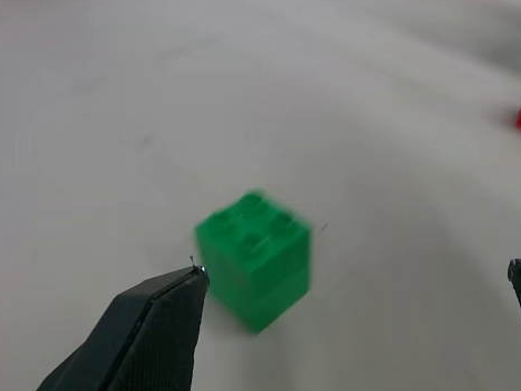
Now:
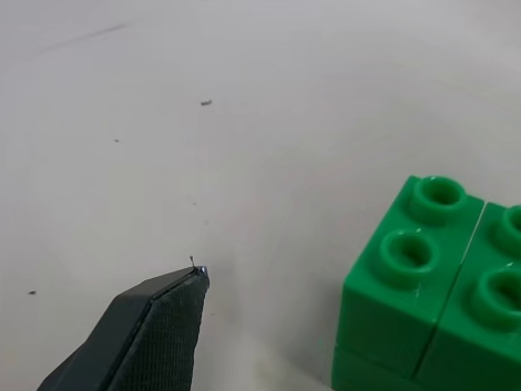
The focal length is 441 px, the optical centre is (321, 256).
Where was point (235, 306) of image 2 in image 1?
[158, 264]
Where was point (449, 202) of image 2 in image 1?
[257, 203]
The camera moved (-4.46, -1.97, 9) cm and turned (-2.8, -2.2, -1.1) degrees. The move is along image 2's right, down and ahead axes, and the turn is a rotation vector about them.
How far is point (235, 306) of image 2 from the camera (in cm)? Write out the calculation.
Same point in image 1: (158, 264)
Lens distortion: small
Corrected for the turn = (158, 264) rotated by (2.8, 2.2, 1.1) degrees = (177, 240)
Disparity in y = 240 - 306 = -66 px
Pixels from centre = 240 - 256 = -16 px
Depth = (focal length * move down - pixels from centre * move ahead) / disparity = (441 * (-1.97) - (-16) * 9) / (-66) = (-868.77 - (-144)) / (-66) = -724.77 / (-66) = 11.0 cm
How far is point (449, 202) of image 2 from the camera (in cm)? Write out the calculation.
Same point in image 1: (257, 203)
Lens distortion: small
Corrected for the turn = (257, 203) rotated by (2.8, 2.2, 1.1) degrees = (275, 180)
Disparity in x = 275 - 449 = -174 px
Pixels from centre = 275 - 321 = -46 px
Depth = (focal length * move right - pixels from centre * move ahead) / disparity = (441 * (-4.46) - (-46) * 9) / (-174) = (-1966.86 - (-414)) / (-174) = -1552.86 / (-174) = 8.9 cm
